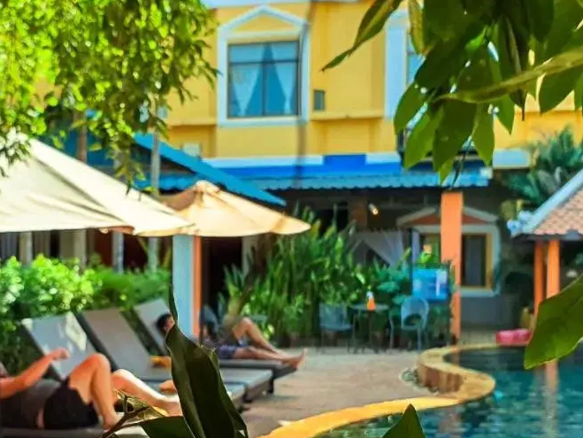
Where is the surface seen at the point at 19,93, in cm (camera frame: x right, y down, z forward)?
(-141, -65, 445)

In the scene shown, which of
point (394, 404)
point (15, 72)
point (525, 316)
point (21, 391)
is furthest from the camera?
point (525, 316)

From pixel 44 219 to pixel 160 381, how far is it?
224 centimetres

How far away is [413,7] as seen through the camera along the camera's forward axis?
1178 millimetres

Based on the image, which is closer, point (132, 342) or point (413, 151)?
point (413, 151)

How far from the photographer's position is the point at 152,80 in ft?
11.2

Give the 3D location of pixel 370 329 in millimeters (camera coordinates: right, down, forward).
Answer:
(1208, 1711, 13445)

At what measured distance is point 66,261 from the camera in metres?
9.56

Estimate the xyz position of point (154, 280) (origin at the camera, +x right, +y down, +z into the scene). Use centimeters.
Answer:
(-168, 74, 1048)

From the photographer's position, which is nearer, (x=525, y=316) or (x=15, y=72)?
(x=15, y=72)

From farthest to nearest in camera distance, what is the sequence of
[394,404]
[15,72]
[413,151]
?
[394,404] → [15,72] → [413,151]

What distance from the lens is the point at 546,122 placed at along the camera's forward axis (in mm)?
16092

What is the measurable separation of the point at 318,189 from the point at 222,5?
369cm

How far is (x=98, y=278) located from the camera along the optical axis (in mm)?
9009

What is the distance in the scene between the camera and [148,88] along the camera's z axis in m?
3.44

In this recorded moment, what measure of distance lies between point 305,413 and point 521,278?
8.93 meters

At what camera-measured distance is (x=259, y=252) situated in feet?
46.7

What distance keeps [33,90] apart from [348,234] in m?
10.9

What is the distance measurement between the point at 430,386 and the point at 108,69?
22.8 feet

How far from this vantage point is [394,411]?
22.8 ft

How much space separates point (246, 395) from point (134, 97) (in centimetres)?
452

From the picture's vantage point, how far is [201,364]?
1.13ft

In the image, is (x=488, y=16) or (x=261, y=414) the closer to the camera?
(x=488, y=16)
